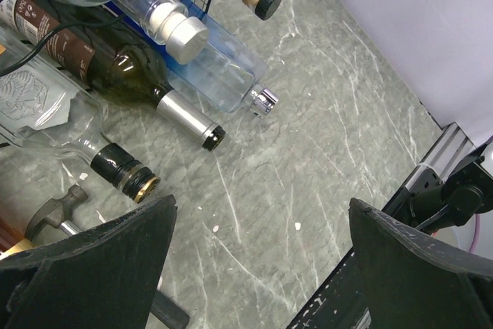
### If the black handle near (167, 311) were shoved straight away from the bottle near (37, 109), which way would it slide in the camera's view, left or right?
Right

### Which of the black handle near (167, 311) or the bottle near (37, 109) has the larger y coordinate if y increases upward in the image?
The bottle

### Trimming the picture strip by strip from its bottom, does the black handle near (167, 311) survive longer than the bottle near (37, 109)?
No

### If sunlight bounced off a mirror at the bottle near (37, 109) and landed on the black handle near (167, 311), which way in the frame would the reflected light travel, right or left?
Right

